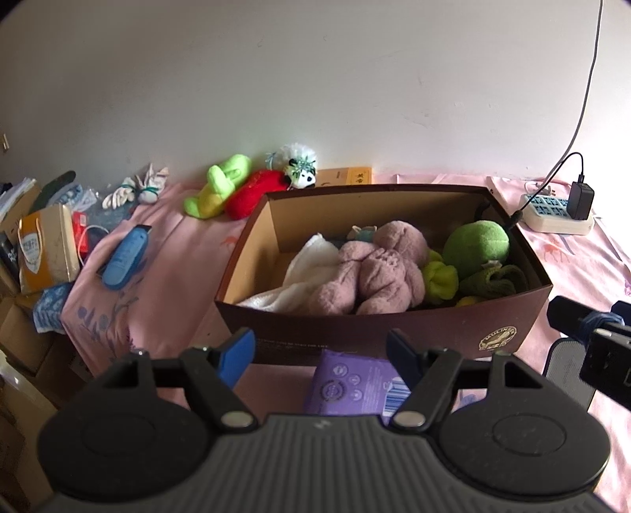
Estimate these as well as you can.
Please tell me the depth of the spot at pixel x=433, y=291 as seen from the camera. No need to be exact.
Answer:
Approx. 12 in
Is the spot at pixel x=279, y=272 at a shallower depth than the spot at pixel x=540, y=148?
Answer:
Yes
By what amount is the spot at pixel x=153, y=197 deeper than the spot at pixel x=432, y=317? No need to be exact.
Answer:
Approx. 18 in
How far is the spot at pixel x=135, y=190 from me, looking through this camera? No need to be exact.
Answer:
Approx. 28 in
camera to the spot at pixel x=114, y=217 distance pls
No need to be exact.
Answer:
Approx. 25 in
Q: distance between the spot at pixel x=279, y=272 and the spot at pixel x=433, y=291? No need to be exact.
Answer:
Approx. 9 in
